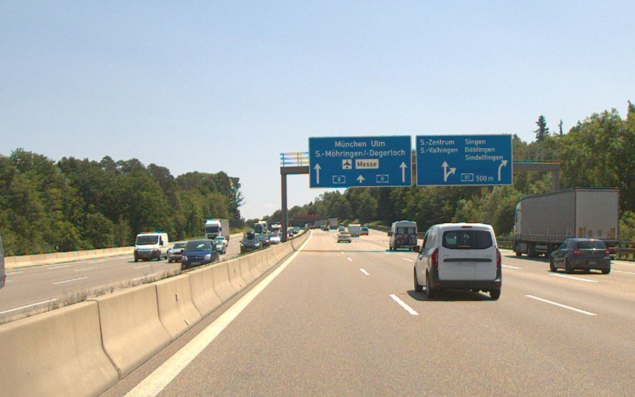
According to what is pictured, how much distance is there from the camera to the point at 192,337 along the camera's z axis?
13.6 meters

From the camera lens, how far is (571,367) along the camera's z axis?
35.4 feet

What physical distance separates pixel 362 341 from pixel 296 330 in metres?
1.74

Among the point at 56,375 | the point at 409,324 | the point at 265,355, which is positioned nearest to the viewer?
the point at 56,375

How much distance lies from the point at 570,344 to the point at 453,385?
414 cm

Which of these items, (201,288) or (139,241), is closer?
(201,288)

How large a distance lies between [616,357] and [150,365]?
5.69m

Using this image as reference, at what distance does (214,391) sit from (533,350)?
16.5 feet

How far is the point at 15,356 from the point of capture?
7056mm

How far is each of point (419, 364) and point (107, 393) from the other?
12.4ft

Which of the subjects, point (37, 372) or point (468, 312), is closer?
point (37, 372)

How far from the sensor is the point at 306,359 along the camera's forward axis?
37.7ft

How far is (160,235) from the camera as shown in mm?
77502

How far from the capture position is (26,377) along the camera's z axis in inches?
285

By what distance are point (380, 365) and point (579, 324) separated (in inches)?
246

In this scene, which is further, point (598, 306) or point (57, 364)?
point (598, 306)

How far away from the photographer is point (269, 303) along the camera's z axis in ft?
68.1

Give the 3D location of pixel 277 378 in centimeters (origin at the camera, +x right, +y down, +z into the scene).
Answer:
(-42, 182, 991)

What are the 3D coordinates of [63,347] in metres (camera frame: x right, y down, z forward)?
(-2.25, 1.26, 8.31)

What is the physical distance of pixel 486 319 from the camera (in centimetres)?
1689

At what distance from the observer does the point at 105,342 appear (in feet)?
32.3

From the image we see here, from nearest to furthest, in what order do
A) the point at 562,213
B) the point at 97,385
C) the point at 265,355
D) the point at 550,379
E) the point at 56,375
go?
1. the point at 56,375
2. the point at 97,385
3. the point at 550,379
4. the point at 265,355
5. the point at 562,213

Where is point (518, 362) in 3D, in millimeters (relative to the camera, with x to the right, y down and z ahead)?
(2439, 1891, 11228)
